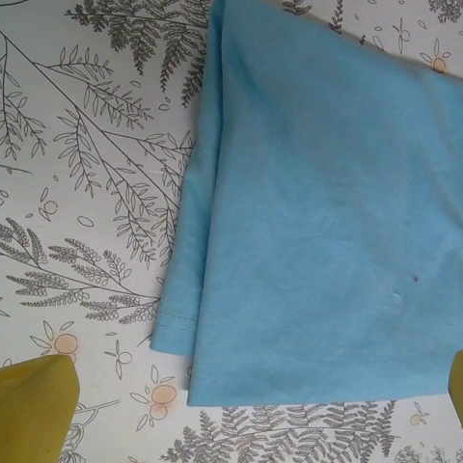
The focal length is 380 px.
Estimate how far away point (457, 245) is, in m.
0.249
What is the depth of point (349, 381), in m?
0.235
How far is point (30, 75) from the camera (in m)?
0.169
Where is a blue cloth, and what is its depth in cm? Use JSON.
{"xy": [354, 174], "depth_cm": 22.7}
